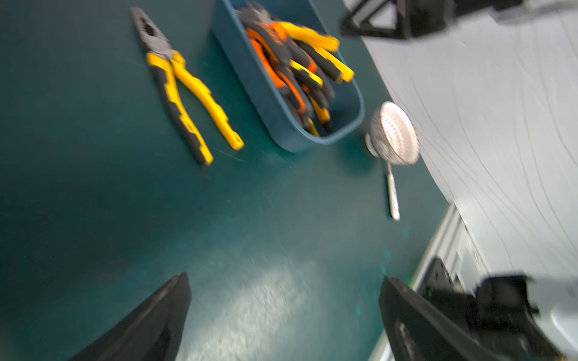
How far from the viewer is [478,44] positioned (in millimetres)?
415

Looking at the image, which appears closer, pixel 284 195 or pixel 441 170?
pixel 284 195

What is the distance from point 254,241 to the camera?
9.14 inches

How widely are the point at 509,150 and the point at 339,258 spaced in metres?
0.46

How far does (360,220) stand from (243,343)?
231mm

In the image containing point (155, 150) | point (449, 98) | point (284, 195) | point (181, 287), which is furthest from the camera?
point (449, 98)

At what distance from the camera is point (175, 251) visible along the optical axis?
0.19m

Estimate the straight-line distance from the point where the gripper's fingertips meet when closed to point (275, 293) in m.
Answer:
0.15

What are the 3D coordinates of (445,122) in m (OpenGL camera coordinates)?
(0.397, 0.119, -0.500)

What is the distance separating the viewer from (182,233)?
0.20 meters

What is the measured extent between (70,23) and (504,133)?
72.3cm

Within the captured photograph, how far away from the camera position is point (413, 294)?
0.08m

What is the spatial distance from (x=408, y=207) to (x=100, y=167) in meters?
0.49

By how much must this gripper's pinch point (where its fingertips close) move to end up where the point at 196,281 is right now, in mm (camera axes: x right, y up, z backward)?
(-85, -45, -97)

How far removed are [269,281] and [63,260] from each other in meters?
0.18

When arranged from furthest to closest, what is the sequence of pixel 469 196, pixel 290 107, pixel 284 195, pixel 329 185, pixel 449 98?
pixel 469 196
pixel 449 98
pixel 329 185
pixel 284 195
pixel 290 107

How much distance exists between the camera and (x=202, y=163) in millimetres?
218

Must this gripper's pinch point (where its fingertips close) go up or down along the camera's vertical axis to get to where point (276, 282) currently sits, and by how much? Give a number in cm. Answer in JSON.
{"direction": "down", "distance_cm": 6.6}

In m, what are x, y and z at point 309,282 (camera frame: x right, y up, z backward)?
(0.031, -0.128, -0.255)

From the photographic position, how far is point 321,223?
0.955ft

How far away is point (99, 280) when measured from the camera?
0.16 metres

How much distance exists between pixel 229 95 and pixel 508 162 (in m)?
0.60

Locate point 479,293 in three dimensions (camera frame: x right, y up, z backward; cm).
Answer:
(29.5, -17.0, -30.8)

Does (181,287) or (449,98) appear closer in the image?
(181,287)

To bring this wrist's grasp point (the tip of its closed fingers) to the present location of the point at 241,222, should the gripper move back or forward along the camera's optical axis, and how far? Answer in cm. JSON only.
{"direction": "forward", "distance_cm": 13.5}

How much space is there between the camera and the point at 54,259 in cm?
14.9

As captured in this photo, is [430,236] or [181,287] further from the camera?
[430,236]
